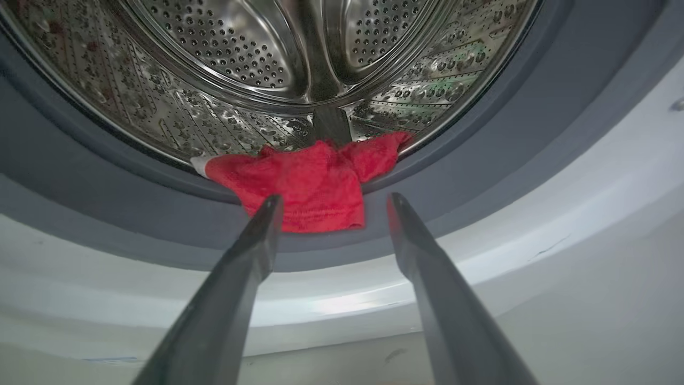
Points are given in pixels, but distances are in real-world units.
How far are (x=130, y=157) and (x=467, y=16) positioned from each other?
46.5 cm

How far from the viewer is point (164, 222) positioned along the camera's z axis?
186 mm

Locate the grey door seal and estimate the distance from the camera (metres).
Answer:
(535, 133), 0.150 metres

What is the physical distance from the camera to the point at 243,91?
0.51m

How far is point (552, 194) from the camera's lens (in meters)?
0.19

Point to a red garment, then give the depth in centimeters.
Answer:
[304, 181], 20.5 centimeters

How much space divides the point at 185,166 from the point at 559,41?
0.914ft

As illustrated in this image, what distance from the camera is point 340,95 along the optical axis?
53.7 cm

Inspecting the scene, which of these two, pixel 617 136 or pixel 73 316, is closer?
pixel 617 136

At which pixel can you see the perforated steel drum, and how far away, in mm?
[240, 54], 465 mm

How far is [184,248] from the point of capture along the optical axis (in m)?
0.18

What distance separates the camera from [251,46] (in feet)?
1.50

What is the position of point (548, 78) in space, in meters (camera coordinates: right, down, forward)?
(0.116, -0.060, 0.143)

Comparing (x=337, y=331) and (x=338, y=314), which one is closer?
(x=338, y=314)

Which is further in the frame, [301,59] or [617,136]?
[301,59]

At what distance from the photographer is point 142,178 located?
0.648ft

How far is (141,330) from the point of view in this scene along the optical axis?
0.26 meters

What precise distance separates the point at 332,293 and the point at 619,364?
1.857ft

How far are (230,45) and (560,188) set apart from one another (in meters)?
0.51

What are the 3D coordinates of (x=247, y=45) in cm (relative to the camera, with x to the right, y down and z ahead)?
(-16.2, -24.5, 45.6)
